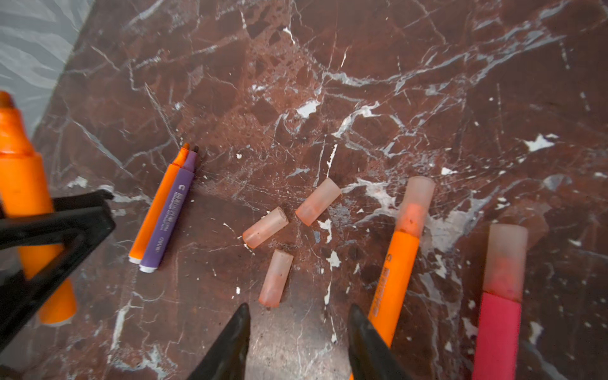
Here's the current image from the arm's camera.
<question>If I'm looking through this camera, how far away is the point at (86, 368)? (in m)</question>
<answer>About 0.213 m</answer>
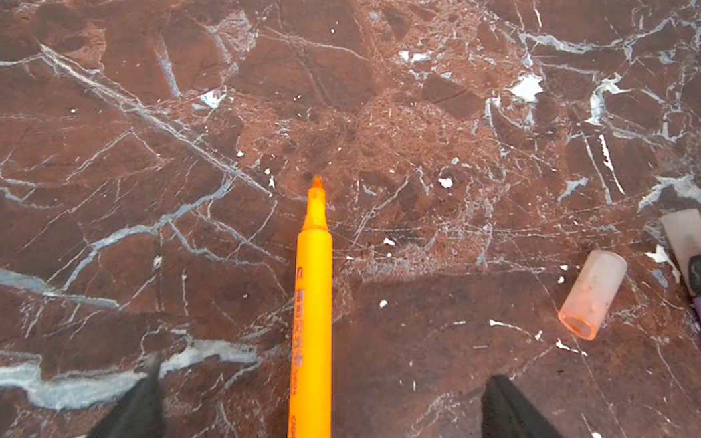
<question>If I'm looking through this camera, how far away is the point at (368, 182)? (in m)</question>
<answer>About 0.219 m</answer>
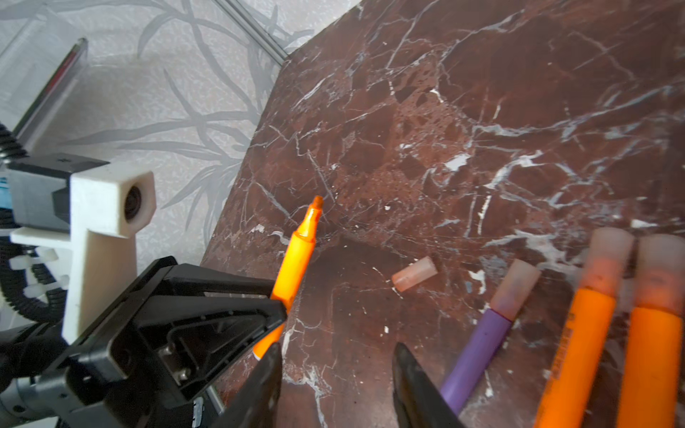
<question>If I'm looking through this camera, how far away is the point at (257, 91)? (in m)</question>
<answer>About 0.709 m</answer>
